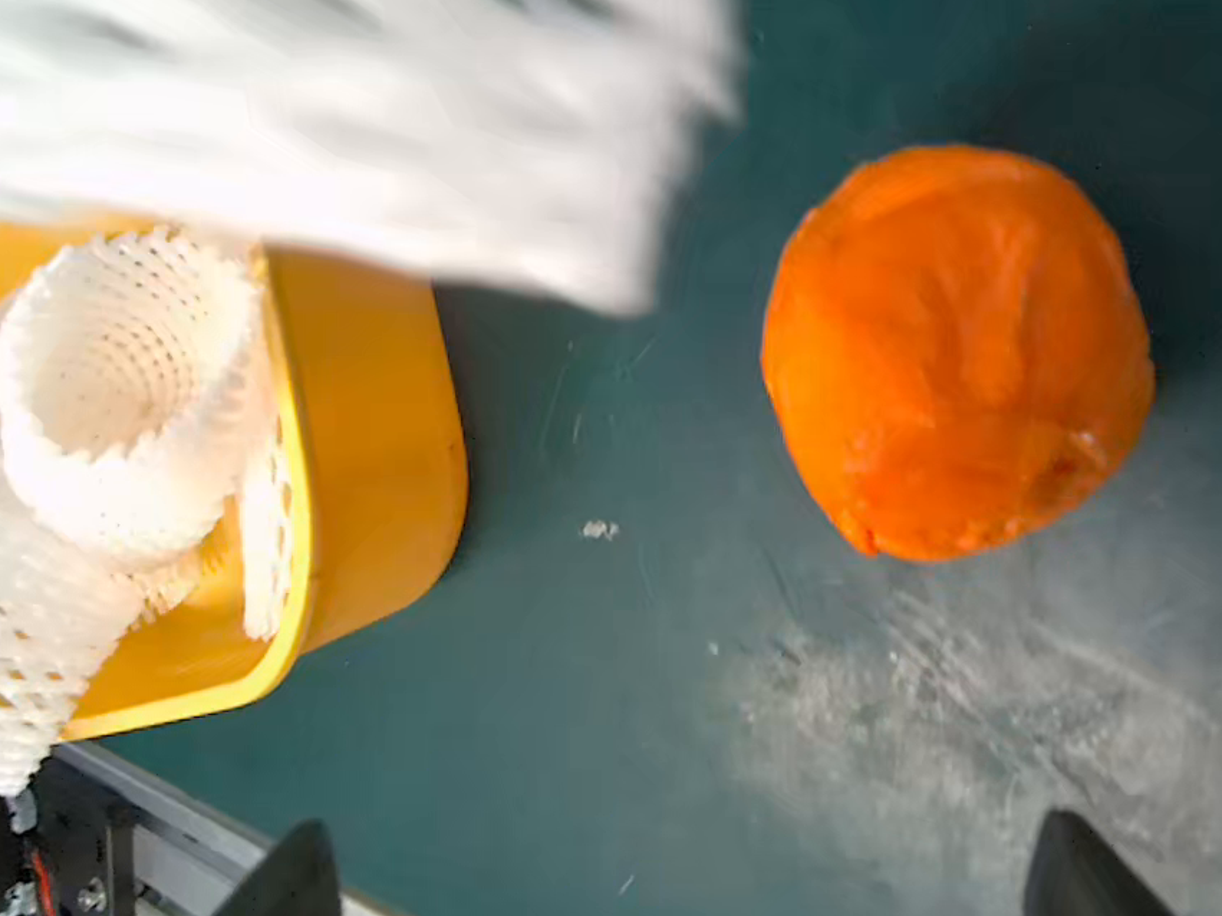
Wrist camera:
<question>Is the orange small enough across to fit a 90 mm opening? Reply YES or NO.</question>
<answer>YES</answer>
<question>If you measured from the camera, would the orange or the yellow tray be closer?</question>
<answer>The orange</answer>
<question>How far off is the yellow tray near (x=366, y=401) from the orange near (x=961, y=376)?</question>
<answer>164 mm</answer>
